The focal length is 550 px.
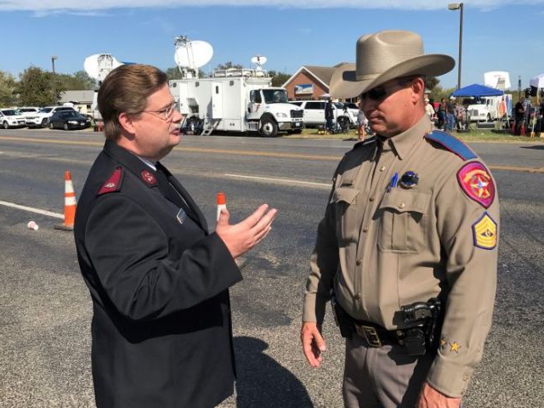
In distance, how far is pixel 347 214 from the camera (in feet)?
7.03

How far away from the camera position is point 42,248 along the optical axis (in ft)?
22.5

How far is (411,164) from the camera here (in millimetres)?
1991

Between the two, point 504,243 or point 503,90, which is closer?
point 504,243

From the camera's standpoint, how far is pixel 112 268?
5.79 ft

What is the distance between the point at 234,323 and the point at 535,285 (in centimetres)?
275

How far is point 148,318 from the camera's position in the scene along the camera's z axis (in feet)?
5.84

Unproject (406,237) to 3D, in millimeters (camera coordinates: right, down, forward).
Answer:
(468, 117, 1924)

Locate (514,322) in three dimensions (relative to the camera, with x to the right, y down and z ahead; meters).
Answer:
(1.86, 0.91, 4.25)

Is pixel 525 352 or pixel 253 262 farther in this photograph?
pixel 253 262

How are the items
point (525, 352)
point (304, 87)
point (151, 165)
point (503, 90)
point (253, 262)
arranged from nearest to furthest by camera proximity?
point (151, 165), point (525, 352), point (253, 262), point (503, 90), point (304, 87)

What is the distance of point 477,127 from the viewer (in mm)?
28472

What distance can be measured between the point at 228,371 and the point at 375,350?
59cm

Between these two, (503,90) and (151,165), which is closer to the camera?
(151,165)

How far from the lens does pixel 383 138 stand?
2118 mm

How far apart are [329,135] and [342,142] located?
4.64 meters

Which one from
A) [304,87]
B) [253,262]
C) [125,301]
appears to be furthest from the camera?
[304,87]

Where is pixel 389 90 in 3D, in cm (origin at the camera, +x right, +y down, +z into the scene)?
(43, -42, 203)

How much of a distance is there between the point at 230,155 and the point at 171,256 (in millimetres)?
15030

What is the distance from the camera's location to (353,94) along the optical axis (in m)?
2.11

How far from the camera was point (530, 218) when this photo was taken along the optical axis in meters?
7.58

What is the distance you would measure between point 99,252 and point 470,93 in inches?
1151

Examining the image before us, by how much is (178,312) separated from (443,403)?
94 cm
